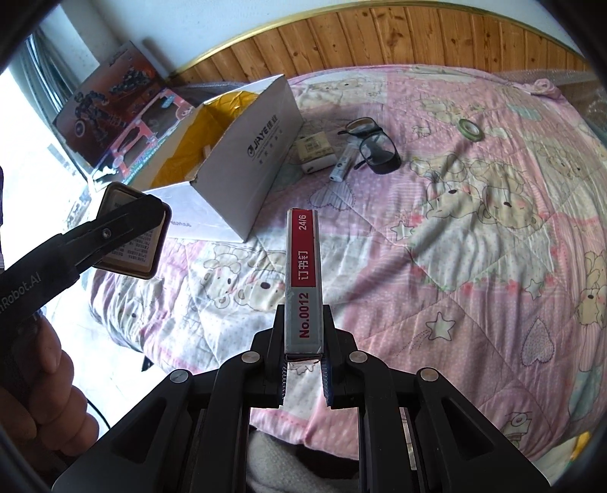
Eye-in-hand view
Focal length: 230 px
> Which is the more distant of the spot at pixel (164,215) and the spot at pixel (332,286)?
spot at pixel (332,286)
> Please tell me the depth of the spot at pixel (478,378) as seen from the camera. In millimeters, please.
141
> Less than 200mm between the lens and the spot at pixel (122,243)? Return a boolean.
true
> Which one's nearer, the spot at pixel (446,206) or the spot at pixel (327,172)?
spot at pixel (446,206)
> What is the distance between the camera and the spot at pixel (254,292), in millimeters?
269
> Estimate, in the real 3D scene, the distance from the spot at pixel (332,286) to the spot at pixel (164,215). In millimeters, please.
167
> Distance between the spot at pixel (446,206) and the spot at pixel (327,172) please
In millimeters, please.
179
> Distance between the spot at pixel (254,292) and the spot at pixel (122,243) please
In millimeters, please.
189
